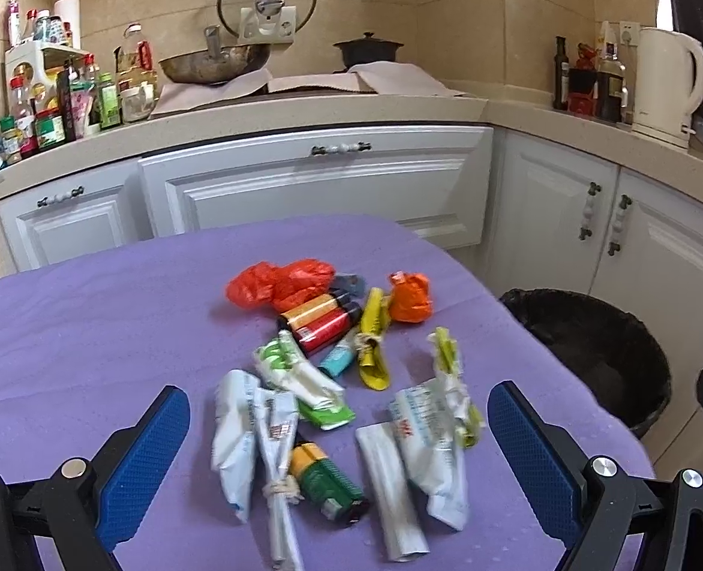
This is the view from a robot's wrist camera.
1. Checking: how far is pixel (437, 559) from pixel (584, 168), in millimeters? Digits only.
713
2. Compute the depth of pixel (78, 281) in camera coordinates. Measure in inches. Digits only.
15.6
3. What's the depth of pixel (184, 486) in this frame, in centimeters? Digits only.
18.4
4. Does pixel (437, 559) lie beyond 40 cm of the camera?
No.
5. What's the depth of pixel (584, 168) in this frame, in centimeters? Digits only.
59.3
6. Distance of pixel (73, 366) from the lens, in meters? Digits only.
0.266
